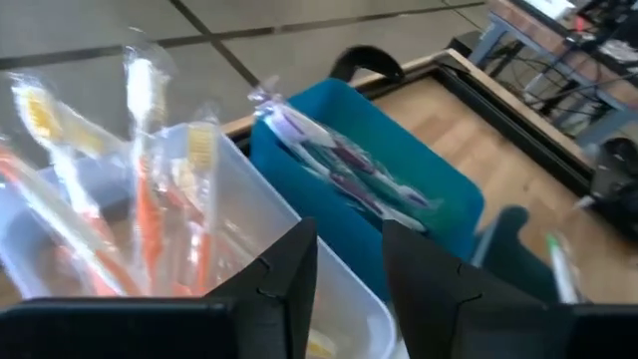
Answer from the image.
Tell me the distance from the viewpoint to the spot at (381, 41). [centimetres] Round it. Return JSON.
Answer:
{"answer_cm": 276}
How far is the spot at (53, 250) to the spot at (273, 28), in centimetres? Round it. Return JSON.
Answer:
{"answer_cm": 236}
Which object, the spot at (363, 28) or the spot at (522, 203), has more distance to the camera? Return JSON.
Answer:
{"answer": "spot at (363, 28)"}
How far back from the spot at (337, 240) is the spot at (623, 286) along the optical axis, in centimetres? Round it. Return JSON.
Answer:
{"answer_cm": 15}
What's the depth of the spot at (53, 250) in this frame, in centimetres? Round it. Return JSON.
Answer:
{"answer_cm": 19}
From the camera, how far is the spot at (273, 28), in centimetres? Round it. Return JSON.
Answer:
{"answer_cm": 226}
